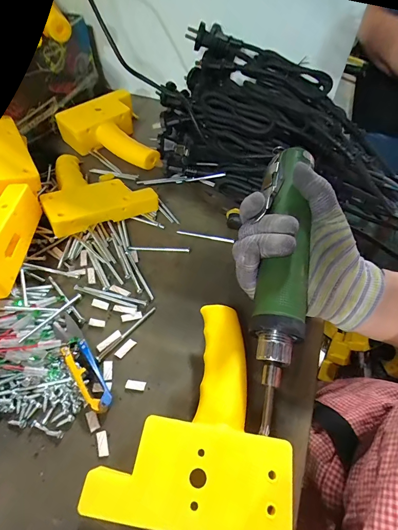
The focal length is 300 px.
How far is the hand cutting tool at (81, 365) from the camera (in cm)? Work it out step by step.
Opposite edges: (61, 316), (107, 409)
Physical size parallel to the image plane ≈ 9.2 cm
Apparent size = √((107 - 61)² + (409 - 316)²) = 104 px
Distance = focal length × physical size / apparent size = 300 × 9.2 / 104 = 26.5 cm
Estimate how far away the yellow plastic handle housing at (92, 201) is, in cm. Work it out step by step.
Opposite edges: (39, 197), (158, 197)
Physical size parallel to the image plane ≈ 15.4 cm
Apparent size = 158 - 39 = 119 px
Distance = focal length × physical size / apparent size = 300 × 15.4 / 119 = 38.8 cm
